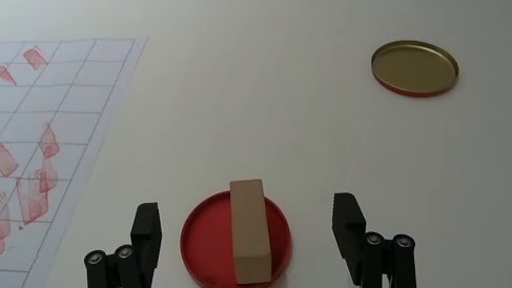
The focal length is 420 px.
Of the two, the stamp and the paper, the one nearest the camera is the stamp.
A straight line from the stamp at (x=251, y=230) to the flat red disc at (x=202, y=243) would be 4.6 cm long.
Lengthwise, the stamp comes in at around 5.4 cm.
